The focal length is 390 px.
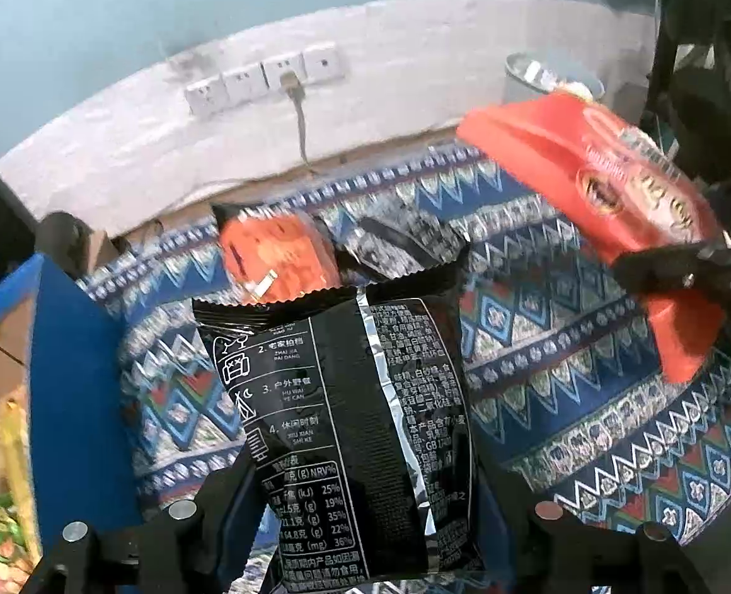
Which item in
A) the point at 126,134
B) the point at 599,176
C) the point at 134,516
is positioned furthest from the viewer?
the point at 126,134

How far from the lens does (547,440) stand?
23.3 cm

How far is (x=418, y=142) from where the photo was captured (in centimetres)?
97.0

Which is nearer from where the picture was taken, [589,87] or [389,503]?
[389,503]

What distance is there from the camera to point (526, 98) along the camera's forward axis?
69.8cm

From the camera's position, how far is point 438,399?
3.70 inches

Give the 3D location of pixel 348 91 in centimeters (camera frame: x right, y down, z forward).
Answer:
(-3.9, -47.4, 79.8)

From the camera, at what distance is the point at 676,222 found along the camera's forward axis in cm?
11.2

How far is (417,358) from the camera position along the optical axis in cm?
10.0

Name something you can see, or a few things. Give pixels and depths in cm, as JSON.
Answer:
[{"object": "black packet", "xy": [360, 433], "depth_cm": 8.8}, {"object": "patterned tabletop", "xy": [587, 414], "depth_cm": 23.9}, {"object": "orange packet", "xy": [271, 269], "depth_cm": 23.5}]

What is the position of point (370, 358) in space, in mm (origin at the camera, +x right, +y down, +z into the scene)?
(1, 16, 98)

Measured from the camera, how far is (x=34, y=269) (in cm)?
21.8

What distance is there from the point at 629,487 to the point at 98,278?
50.0 centimetres

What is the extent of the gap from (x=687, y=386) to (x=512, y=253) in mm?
199

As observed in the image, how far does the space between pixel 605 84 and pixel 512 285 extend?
96.5 centimetres

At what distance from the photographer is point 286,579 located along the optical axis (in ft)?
0.253

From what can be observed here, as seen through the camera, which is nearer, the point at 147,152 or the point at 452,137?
the point at 147,152

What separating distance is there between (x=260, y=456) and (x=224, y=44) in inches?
31.70
